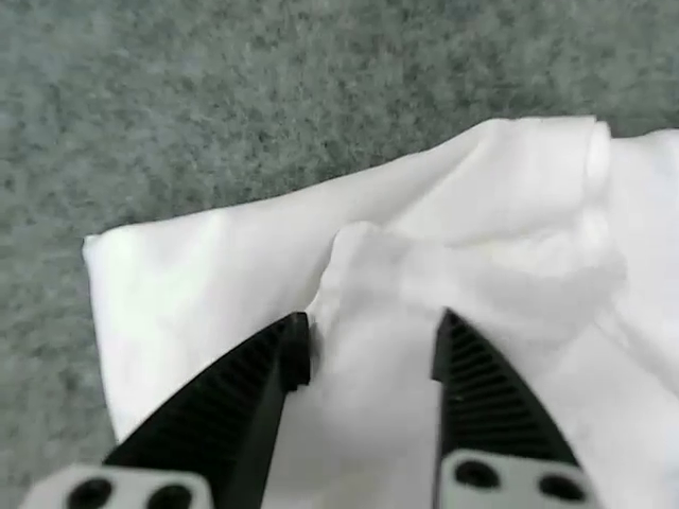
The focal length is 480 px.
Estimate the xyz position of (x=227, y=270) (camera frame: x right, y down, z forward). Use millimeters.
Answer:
(-26, 6, 127)

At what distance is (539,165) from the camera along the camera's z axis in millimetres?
133

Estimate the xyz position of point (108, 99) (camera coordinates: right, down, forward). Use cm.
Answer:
(-6.2, -4.2, 13.7)

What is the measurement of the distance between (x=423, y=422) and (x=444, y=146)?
75mm

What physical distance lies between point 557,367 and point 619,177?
0.056 meters

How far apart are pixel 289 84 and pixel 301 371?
0.082 metres

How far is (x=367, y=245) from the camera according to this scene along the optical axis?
12.7 cm

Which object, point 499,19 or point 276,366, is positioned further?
point 499,19

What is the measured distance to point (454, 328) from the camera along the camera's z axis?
120mm

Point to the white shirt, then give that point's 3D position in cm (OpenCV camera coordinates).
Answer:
(203, 280), at (-3.3, 0.9, 12.6)

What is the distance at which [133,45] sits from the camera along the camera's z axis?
138 mm

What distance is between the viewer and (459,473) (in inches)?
2.94

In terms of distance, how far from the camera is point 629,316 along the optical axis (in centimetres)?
13.3

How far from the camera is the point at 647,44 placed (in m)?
0.154

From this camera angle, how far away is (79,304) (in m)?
0.134

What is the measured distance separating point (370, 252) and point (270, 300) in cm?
3.0
